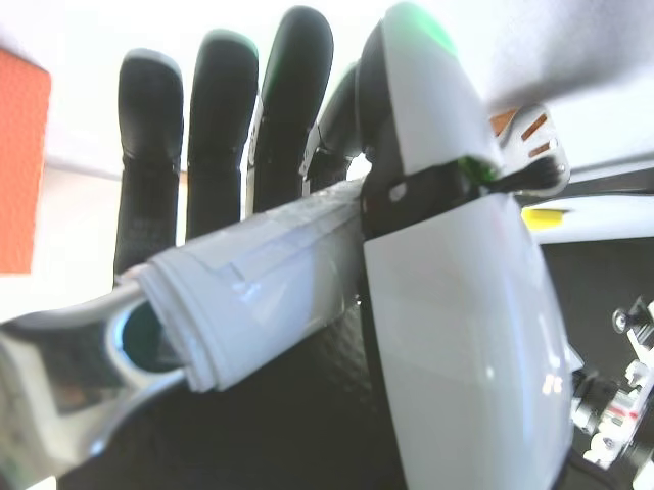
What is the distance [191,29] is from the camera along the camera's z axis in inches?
4.93

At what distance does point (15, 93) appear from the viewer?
0.464 feet

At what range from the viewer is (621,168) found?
0.241 metres

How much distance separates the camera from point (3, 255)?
14.6 cm

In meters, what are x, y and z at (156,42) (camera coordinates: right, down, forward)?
(-0.073, -0.094, 0.133)

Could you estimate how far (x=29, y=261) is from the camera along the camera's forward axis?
156 mm

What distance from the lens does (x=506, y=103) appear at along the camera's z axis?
17.1cm

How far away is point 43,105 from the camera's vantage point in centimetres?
15.2

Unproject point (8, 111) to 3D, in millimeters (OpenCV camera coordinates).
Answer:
(-149, -71, 141)

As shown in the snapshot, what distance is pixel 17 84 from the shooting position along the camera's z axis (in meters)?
0.141

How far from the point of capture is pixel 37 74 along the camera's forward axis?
0.147 meters

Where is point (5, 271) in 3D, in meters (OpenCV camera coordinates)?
(-0.154, 0.004, 0.146)
